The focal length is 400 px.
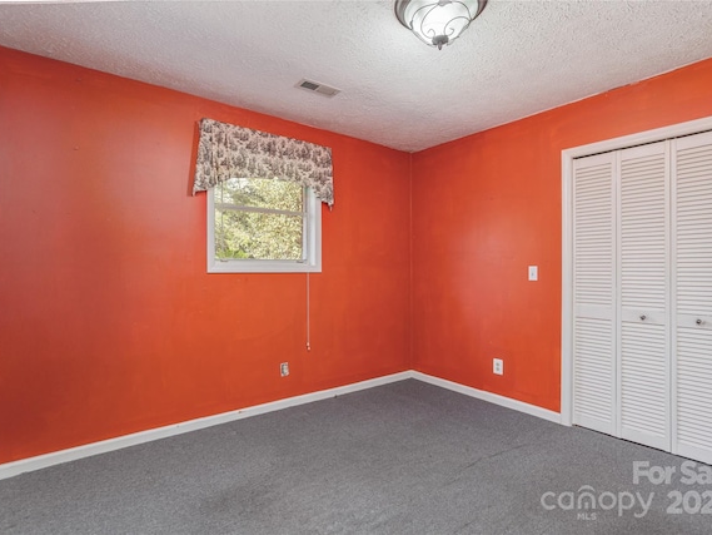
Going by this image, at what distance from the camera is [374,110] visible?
312 centimetres

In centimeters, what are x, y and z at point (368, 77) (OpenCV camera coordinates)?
(8, -122, 256)

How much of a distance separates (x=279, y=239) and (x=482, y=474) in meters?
2.27

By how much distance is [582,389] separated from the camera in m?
2.92

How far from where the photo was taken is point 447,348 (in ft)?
12.8

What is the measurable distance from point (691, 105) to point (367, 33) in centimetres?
200

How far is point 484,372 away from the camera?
3534 mm

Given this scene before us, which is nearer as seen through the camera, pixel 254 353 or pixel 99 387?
pixel 99 387

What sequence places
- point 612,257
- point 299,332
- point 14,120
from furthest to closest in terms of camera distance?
1. point 299,332
2. point 612,257
3. point 14,120

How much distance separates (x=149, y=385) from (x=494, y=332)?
2.72 meters

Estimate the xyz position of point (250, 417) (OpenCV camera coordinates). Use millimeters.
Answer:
(-814, 1166, 3118)

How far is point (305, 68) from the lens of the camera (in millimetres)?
2458

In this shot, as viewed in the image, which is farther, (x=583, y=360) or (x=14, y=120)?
(x=583, y=360)

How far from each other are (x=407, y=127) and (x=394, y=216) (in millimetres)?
964

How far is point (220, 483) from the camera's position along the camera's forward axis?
220 cm

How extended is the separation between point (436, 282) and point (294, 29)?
2644 mm

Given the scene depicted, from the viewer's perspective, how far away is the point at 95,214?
2.53m

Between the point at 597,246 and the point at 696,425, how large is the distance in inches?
48.6

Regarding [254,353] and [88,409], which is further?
[254,353]

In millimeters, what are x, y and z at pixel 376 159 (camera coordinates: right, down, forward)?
(202, -1072, 3984)

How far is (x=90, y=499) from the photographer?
2055 mm

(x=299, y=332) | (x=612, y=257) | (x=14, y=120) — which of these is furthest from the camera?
(x=299, y=332)

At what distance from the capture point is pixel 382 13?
1922mm
